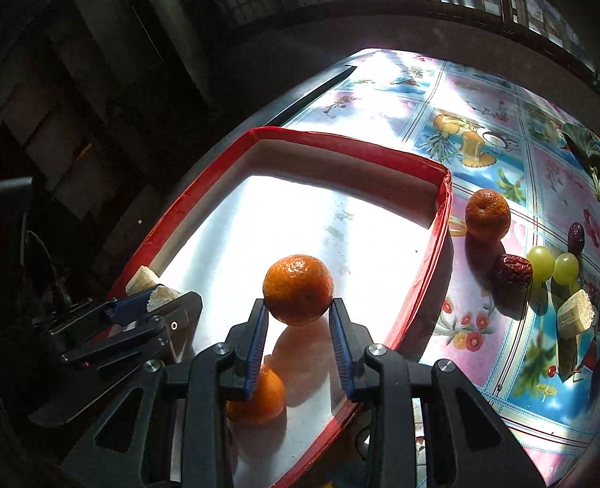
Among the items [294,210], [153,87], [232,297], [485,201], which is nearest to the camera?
[485,201]

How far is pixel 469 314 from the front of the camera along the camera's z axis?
0.361 ft

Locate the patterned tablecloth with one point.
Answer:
(489, 122)

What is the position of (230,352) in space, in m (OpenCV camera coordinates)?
(-0.025, 0.038, 0.073)

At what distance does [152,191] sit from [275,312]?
1624mm

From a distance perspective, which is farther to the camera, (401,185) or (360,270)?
(401,185)

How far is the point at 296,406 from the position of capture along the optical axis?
0.109 meters

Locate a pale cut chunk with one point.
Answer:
[574,312]

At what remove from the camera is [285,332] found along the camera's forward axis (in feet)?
0.444

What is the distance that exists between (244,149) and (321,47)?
1.264 m

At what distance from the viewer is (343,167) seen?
0.627 ft

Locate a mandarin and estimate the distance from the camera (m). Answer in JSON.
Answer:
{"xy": [297, 289], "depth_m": 0.111}

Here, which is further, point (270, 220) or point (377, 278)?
point (270, 220)

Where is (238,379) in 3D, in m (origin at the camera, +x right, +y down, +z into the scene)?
(-0.020, 0.045, 0.066)

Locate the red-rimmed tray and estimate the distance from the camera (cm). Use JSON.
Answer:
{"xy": [349, 147], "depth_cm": 18.0}

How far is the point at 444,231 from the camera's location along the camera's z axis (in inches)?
4.37

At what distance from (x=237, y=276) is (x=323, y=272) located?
76 millimetres

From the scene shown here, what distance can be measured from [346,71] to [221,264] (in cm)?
40.3

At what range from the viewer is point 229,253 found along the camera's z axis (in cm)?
18.0

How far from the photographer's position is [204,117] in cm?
139.2

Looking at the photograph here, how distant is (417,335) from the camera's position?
0.377 feet
